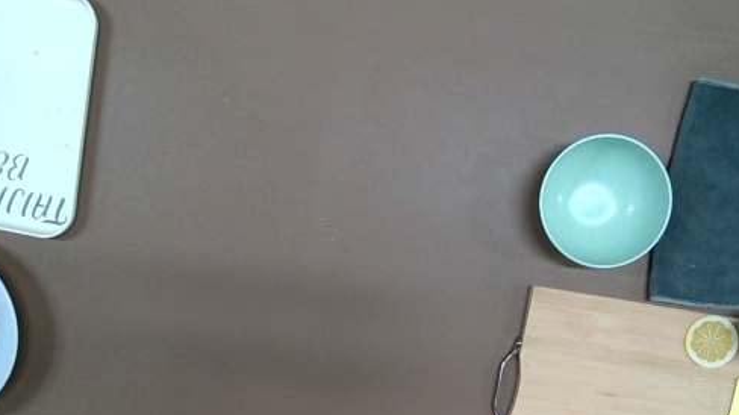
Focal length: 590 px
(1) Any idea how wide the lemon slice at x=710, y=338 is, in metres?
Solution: That'd be about 0.058 metres.
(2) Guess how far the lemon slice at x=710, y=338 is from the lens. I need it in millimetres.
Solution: It's 638 millimetres away.
